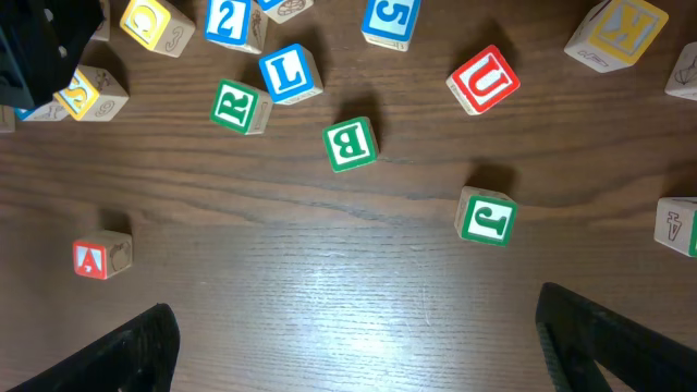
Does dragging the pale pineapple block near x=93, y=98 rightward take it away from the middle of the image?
no

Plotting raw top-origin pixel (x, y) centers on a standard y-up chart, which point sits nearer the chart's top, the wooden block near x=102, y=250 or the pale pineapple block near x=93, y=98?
the wooden block

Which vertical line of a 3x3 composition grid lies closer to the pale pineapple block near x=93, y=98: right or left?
left

